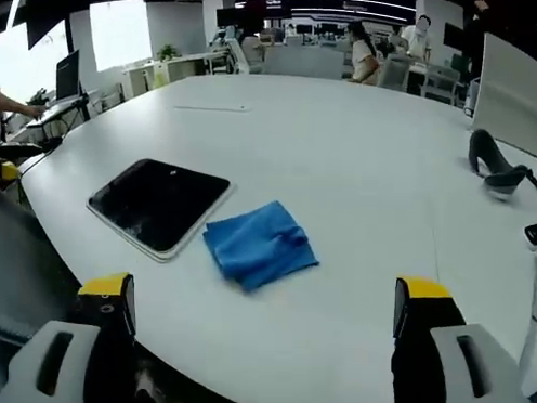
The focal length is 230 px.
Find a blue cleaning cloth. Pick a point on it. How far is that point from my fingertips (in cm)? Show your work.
Where the fingertips would meet: pixel (272, 271), depth ≈ 12.8 cm
Blue cleaning cloth: pixel (260, 244), depth ≈ 23.5 cm
Forward = object depth - fingertip depth = 23.5 - 12.8 = 10.7 cm
Right of the fingertips ≈ -0.4 cm
Down from the fingertips ≈ 1.4 cm
Straight-line distance = √(forward² + right² + down²) = √(10.7² + (-0.4)² + 1.4²) = 10.8 cm
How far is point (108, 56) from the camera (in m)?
3.853
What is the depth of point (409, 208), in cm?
27.7
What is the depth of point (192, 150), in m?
0.460
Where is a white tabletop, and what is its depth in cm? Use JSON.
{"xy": [349, 185], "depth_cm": 33.2}
